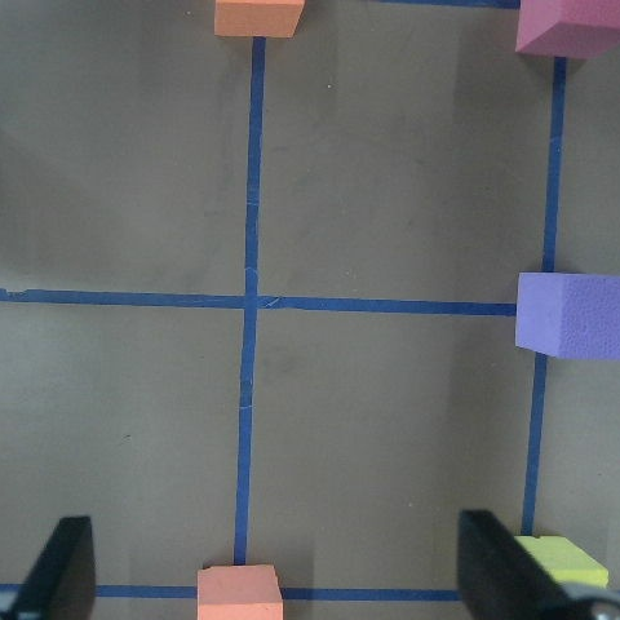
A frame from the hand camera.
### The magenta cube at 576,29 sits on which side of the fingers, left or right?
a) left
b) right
b

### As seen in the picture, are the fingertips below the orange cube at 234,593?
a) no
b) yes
a

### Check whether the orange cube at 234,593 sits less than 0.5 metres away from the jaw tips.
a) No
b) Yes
b

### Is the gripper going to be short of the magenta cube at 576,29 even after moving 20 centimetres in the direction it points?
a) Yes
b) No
a

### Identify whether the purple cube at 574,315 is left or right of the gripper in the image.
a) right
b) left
a

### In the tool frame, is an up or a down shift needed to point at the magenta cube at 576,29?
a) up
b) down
a

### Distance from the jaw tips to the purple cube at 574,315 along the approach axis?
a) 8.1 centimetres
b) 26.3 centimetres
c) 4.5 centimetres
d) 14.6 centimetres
b

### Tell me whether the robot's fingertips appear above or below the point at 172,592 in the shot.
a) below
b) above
b

